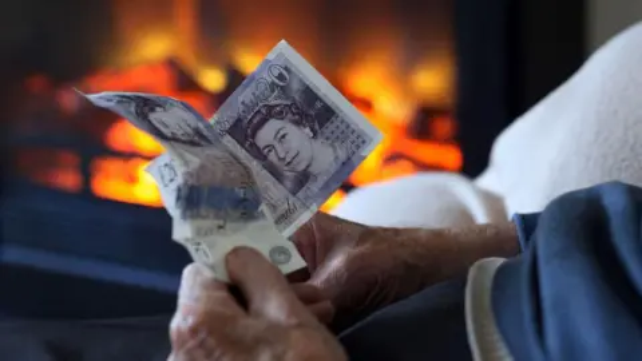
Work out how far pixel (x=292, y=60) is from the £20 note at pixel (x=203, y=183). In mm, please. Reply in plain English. Between pixel (x=292, y=60) and the £20 note at pixel (x=203, y=183), the distance is 161 mm.
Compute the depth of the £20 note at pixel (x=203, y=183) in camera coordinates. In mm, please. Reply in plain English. The £20 note at pixel (x=203, y=183) sits 915 mm from the camera.
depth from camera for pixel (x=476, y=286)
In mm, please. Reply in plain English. The photo places pixel (x=476, y=286) at a depth of 945 mm.
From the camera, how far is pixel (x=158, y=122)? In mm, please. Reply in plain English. From the lens, pixel (x=158, y=122) is about 946 mm away.
